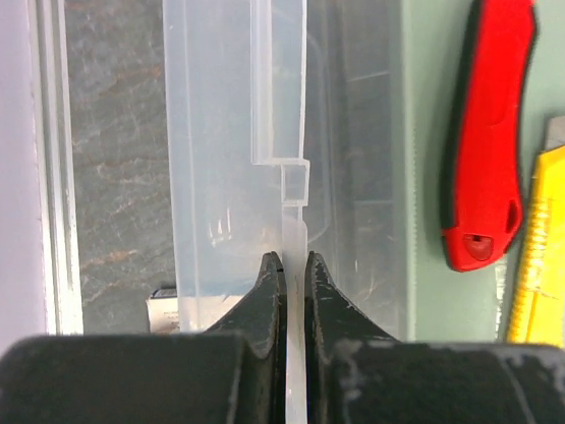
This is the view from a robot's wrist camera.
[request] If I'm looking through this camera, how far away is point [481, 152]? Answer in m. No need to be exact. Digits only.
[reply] 0.18
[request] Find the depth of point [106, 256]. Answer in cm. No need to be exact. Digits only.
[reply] 46
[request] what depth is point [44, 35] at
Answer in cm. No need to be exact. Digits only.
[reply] 47
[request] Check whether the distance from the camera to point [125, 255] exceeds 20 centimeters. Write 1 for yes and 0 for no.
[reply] 1
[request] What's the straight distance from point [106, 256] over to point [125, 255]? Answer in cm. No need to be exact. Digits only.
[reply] 2
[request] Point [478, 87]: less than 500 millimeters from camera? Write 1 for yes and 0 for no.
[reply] 1
